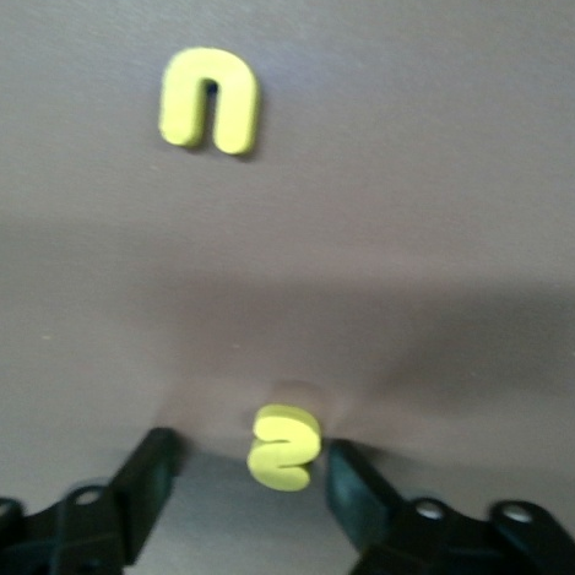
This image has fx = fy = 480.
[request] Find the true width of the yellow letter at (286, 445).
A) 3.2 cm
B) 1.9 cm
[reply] B
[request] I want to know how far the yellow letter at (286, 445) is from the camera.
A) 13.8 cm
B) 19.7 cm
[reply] A
